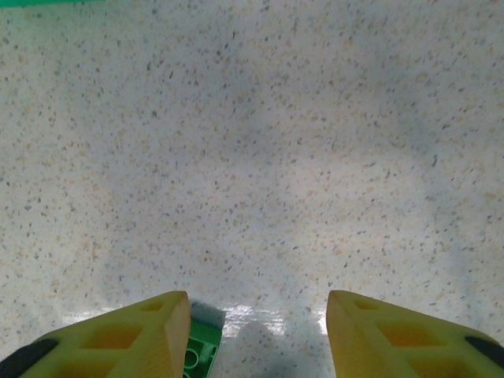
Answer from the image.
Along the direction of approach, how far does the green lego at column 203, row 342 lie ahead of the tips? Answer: 6.9 cm.
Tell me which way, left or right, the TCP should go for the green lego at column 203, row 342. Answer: Left.
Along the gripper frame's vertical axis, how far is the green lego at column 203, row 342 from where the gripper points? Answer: Down by 10.6 cm.
